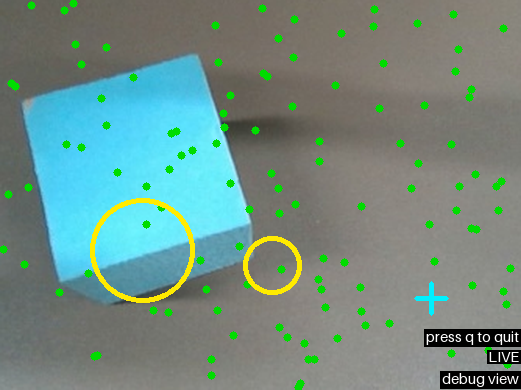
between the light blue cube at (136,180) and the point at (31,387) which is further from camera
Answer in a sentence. The point at (31,387) is farther.
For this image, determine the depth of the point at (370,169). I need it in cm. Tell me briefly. Maybe 25.1 cm.
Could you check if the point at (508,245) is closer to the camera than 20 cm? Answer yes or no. no
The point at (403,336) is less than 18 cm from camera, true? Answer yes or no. no
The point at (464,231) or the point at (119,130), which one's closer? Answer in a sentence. That's the point at (119,130).
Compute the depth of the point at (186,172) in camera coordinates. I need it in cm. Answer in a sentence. That's 18.9 cm.
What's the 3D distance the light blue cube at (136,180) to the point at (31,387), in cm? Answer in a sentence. They're about 9.5 cm apart.
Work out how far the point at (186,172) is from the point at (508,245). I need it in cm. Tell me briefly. Roughly 13.7 cm in a straight line.
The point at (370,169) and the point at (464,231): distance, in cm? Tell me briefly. Straight line: 4.6 cm.
